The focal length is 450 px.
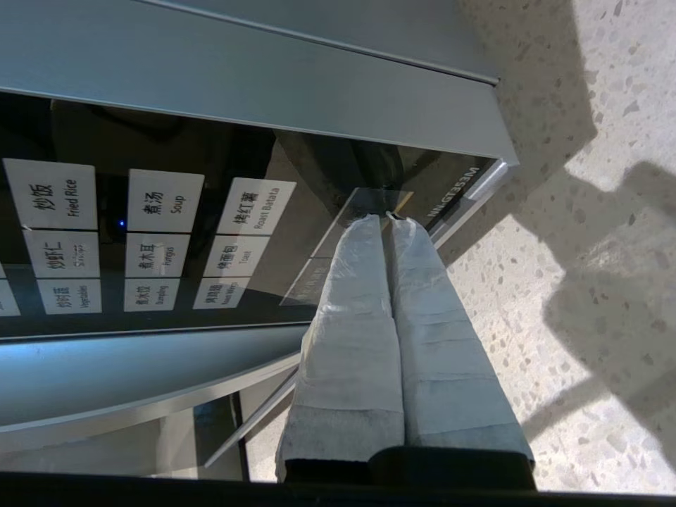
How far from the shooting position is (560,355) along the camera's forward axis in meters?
0.13

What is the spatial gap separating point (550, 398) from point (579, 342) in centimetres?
2.1

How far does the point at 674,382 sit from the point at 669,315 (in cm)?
1.5

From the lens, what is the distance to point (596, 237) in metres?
0.12

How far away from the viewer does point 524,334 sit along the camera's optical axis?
138mm

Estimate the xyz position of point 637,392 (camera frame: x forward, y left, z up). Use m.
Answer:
(0.109, -0.073, -0.034)

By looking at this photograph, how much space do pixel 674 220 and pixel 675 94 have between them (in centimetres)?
2.8

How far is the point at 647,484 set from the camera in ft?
0.37

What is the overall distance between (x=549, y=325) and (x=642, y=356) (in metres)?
0.03

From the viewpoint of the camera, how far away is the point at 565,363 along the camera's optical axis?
0.413 feet

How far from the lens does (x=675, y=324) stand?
10.1cm

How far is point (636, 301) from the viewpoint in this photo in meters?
0.11

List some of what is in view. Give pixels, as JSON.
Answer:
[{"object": "button panel", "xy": [99, 232]}]

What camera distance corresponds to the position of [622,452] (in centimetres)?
11.5

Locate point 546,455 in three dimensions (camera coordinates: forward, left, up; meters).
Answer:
(0.135, -0.062, -0.060)
